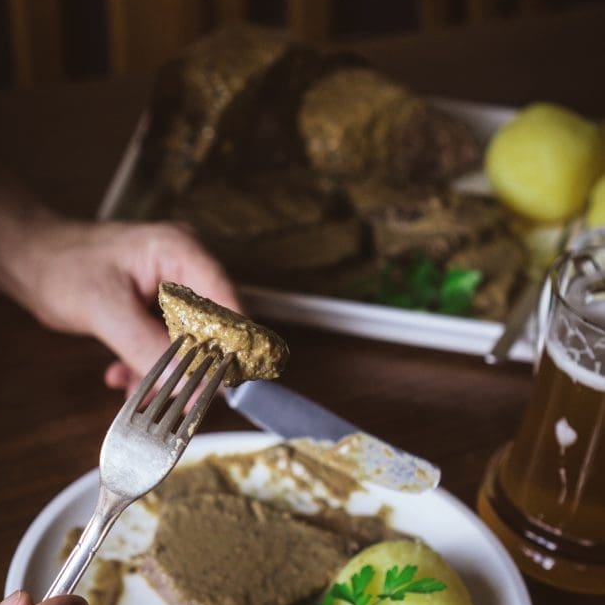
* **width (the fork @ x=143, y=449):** 2.8 cm
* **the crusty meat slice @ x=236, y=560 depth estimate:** 80.0 cm
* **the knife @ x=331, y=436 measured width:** 2.3 cm
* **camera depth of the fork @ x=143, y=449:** 65.9 cm
